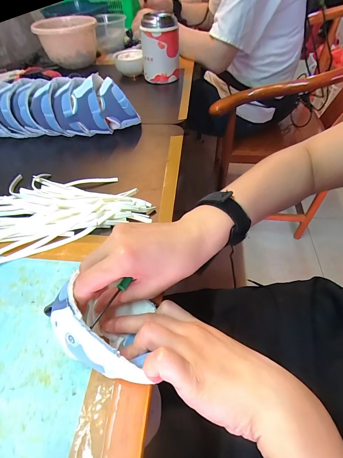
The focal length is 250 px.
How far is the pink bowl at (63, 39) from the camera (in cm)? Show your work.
Endpoints: (31, 31), (95, 31)
Real span ≈ 19.1 cm
Span in pixels = 95 - 31 = 64 px
Distance = focal length · real span / span in pixels = 250 · 19.1 / 64 = 74.6 cm
